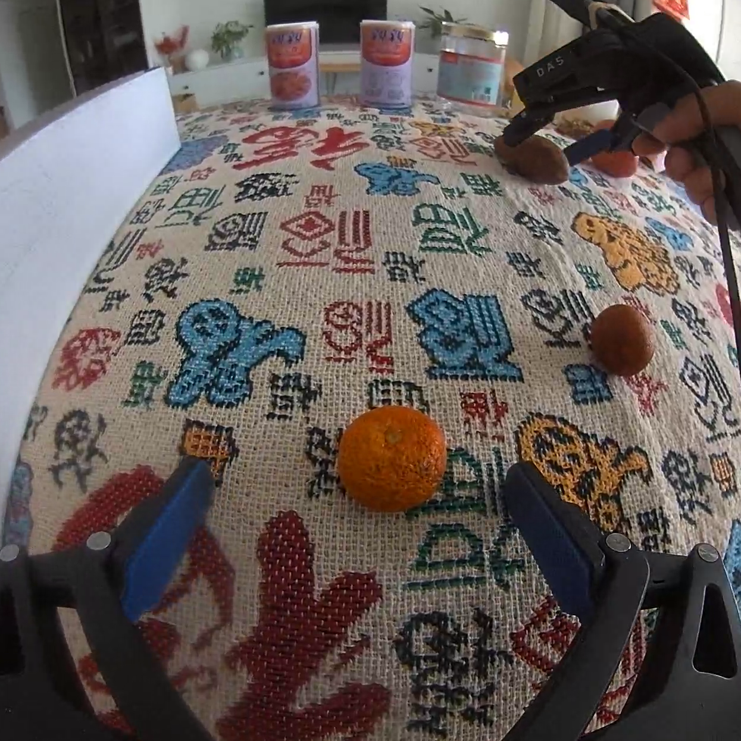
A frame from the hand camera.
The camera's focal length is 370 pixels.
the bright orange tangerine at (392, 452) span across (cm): 3.0
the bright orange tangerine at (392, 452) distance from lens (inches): 3.8
